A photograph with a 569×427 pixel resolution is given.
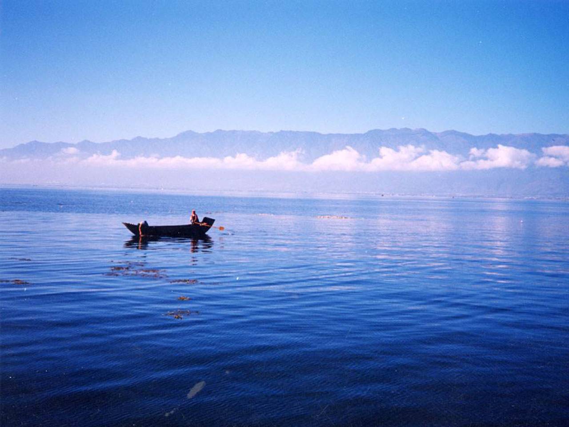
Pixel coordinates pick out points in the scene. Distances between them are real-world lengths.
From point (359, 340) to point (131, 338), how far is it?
22.2 ft

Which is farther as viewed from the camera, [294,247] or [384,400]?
[294,247]

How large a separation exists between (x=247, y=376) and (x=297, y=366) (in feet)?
4.64

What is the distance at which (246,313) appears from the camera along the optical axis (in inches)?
658

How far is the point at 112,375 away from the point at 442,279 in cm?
1913

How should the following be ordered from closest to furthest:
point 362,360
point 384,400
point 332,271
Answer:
point 384,400 → point 362,360 → point 332,271

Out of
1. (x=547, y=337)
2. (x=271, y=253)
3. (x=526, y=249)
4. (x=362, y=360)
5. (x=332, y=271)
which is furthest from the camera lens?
(x=526, y=249)

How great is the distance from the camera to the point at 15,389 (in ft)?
33.0

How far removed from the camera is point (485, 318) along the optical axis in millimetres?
17219

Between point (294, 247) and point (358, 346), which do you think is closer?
point (358, 346)

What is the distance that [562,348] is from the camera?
1384 cm

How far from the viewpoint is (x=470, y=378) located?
11406 mm

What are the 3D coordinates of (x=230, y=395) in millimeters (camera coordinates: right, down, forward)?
(-1180, 3966, 10125)

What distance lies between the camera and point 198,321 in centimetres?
1559

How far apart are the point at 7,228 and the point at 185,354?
145ft

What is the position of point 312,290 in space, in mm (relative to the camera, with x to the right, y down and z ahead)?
(1310, 3580, 21516)

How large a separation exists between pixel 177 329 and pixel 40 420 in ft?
19.2

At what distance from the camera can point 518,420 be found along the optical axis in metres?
9.49

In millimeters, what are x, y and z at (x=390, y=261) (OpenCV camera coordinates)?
(7472, 3354, 32531)

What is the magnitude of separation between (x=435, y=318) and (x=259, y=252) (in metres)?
20.1

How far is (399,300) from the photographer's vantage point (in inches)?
778

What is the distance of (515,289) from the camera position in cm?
2305

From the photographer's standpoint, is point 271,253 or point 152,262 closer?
point 152,262
